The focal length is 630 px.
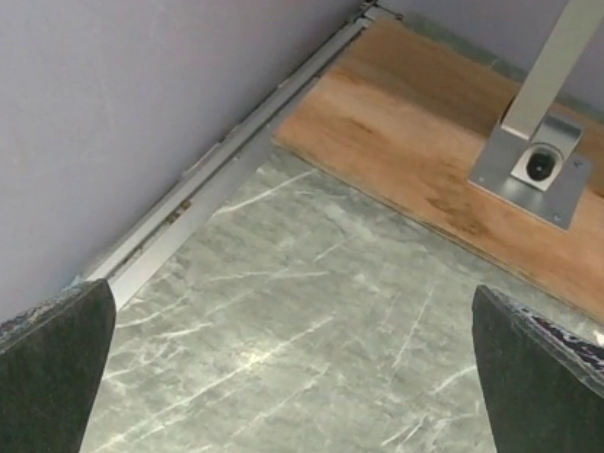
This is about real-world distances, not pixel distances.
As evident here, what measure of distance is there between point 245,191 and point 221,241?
55mm

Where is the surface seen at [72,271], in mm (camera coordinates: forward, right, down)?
(507, -184, 36)

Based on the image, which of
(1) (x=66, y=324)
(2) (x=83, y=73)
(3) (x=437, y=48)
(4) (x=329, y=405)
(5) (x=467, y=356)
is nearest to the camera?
(1) (x=66, y=324)

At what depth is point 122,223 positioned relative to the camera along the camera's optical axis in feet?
1.76

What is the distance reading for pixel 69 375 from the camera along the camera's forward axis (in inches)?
4.93

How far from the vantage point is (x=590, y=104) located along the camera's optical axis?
0.68 meters

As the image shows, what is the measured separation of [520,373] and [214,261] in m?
0.41

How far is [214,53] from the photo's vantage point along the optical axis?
51.8 centimetres

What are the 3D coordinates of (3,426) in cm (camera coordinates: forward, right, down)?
(10.0, -4.7, 3.1)

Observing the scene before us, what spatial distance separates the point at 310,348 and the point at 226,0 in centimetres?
27.6

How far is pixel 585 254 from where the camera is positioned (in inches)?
21.47

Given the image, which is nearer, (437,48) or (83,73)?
(83,73)

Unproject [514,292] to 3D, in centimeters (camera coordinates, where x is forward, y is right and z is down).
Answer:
(52.7, 18.0, 5.5)

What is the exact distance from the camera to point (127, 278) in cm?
50.0

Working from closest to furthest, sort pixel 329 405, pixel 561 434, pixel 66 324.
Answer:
pixel 561 434, pixel 66 324, pixel 329 405

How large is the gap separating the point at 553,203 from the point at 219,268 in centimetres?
30.9

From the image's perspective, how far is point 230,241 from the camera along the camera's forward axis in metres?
0.52

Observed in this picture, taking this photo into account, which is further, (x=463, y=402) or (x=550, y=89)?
(x=550, y=89)

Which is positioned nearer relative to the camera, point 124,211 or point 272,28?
point 124,211

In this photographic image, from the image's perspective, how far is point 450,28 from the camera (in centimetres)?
72.2

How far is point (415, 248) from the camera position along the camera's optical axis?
1.768 feet

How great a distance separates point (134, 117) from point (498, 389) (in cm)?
39.6

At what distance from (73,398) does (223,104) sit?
477mm
